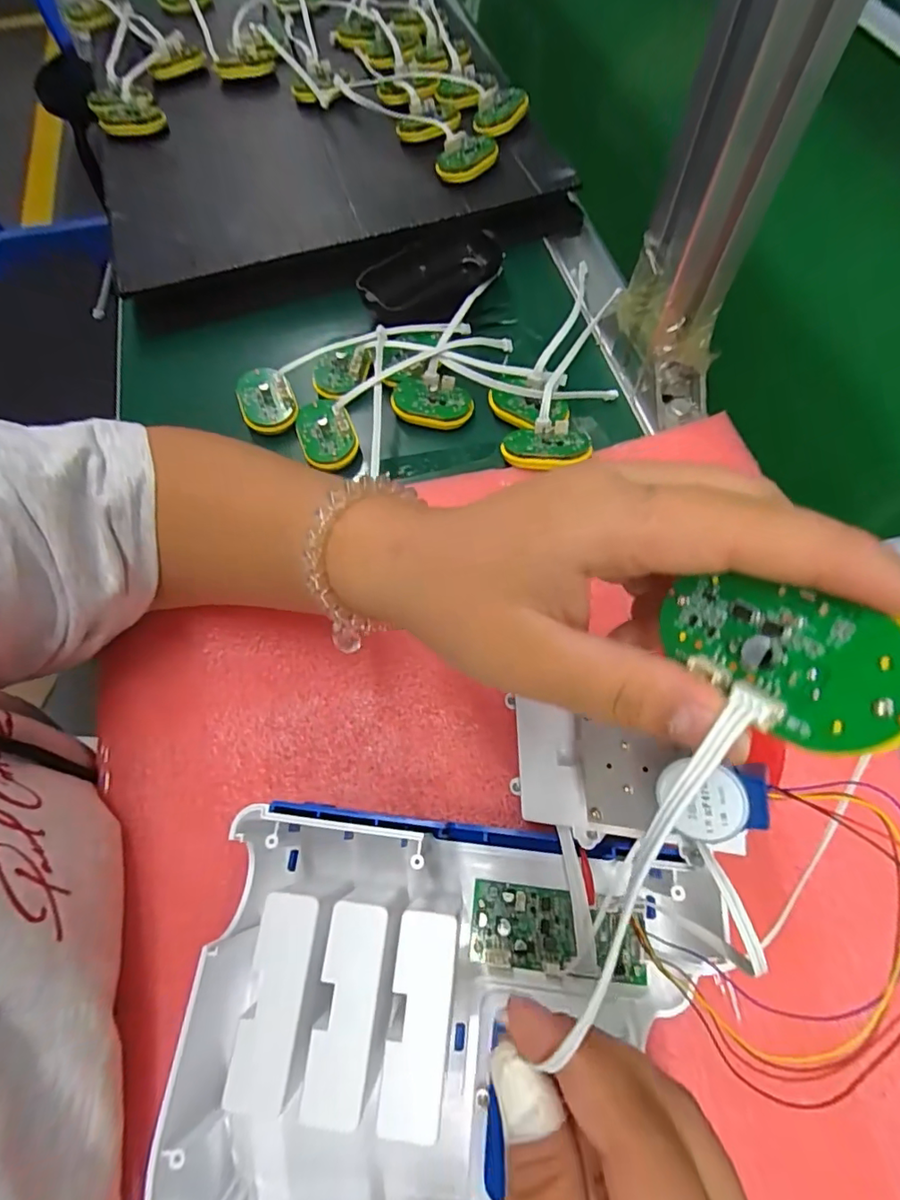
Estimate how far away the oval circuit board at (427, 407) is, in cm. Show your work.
Edges: (390, 404), (474, 404)
Real span ≈ 5.6 cm
Apparent span = 474 − 390 = 84 px
Focal length ≈ 530 px
Distance = focal length × real span ÷ apparent span = 530 × 5.6 ÷ 84 = 35.3 cm
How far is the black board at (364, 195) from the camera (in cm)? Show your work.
Edges: (119, 293), (575, 170)
Real span ≈ 41.1 cm
Apparent span = √((575 − 119)² + (293 − 170)²) = 472 px
Distance = focal length × real span ÷ apparent span = 530 × 41.1 ÷ 472 = 46.2 cm
